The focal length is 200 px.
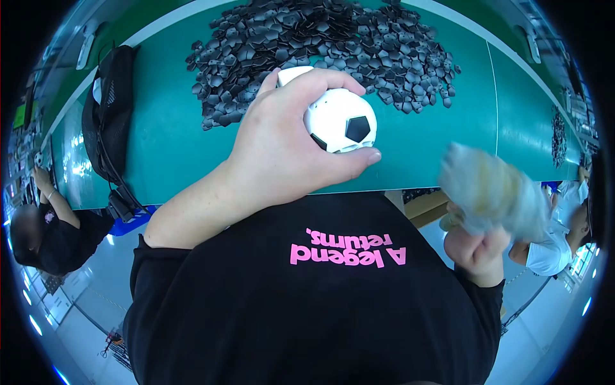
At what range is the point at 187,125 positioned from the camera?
9.96 inches

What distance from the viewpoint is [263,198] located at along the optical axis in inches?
5.79

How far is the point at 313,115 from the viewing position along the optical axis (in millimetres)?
130

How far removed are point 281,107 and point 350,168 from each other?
0.209 feet

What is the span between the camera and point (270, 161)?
0.13 m

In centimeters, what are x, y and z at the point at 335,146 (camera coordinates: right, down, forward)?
(2.2, -3.6, 13.4)

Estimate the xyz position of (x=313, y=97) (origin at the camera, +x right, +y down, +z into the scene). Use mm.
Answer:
(6, -70, 125)

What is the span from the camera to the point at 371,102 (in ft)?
0.83

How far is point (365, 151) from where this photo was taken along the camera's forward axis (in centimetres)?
13.9

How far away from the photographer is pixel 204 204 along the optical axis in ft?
0.53

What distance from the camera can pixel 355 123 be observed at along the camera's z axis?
0.396ft

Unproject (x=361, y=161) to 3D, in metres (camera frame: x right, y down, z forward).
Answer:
(0.042, -0.027, 0.140)

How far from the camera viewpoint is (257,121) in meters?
0.12
